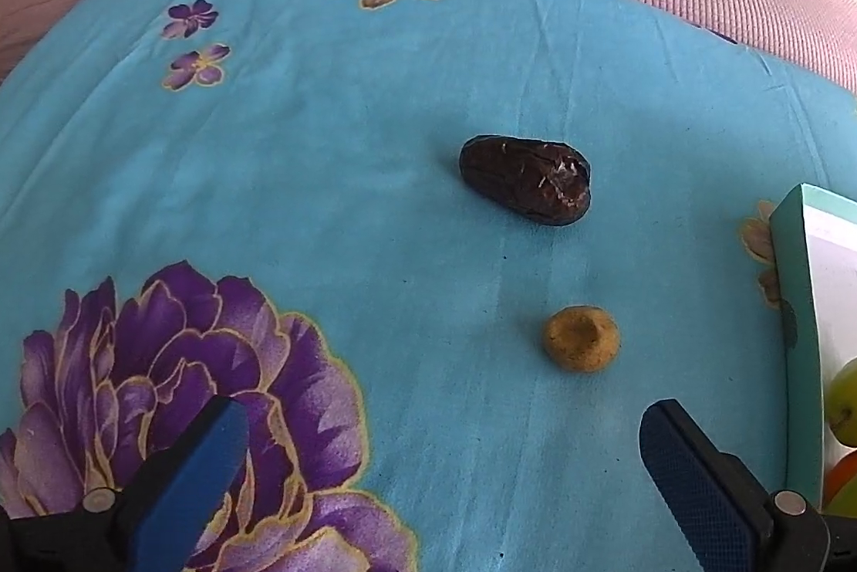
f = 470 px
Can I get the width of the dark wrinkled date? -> The dark wrinkled date is roughly 3.0 centimeters across.
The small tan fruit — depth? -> The camera sees the small tan fruit at a depth of 15.2 centimeters.
